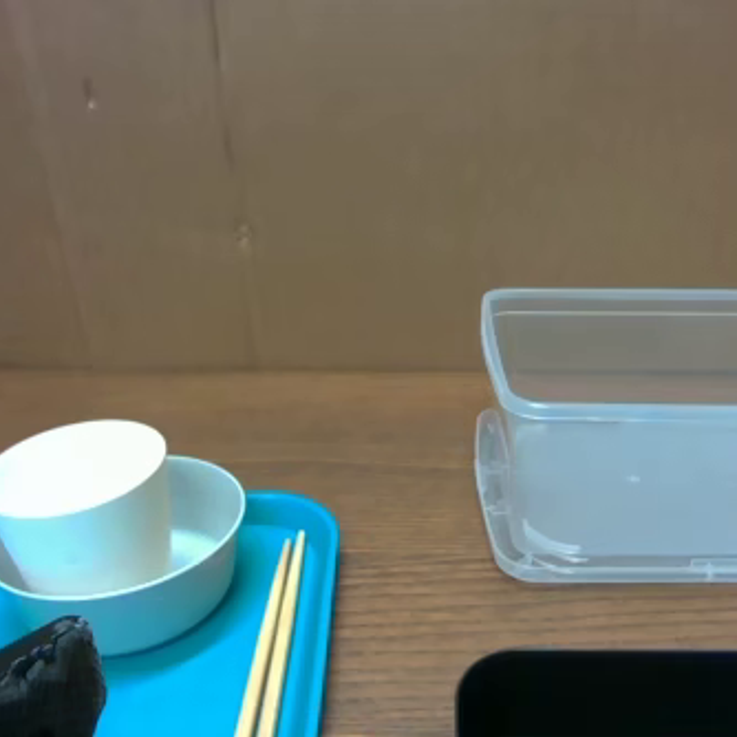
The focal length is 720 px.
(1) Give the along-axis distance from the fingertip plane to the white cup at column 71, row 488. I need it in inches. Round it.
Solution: Approximately 8 in.
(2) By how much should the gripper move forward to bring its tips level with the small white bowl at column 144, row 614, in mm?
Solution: Something like 178 mm.
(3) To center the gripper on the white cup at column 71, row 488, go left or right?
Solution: Hmm, left.
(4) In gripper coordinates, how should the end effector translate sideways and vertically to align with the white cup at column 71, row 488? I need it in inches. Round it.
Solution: You'd move 6 in left and 4 in down.
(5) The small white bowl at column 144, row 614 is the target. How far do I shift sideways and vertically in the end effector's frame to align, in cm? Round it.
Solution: Go 13 cm left and 15 cm down.
